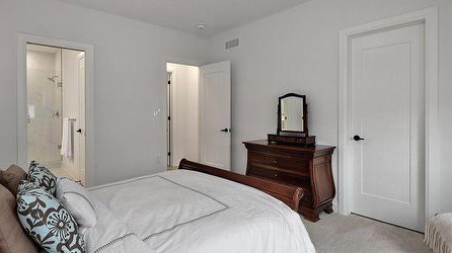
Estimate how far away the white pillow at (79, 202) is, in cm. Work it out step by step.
Edges: (58, 177), (95, 225)
True size ≈ 31.2 cm
Size in the image = √((95 - 58)² + (225 - 177)²) = 61 px
Focal length ≈ 280 px
Distance from the camera = focal length × true size / size in the image = 280 × 31.2 / 61 = 143.2 cm
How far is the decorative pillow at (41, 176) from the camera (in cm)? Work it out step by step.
Edges: (28, 168), (56, 185)
True size ≈ 19.4 cm
Size in the image = √((56 - 28)² + (185 - 168)²) = 33 px
Distance from the camera = focal length × true size / size in the image = 280 × 19.4 / 33 = 164.6 cm
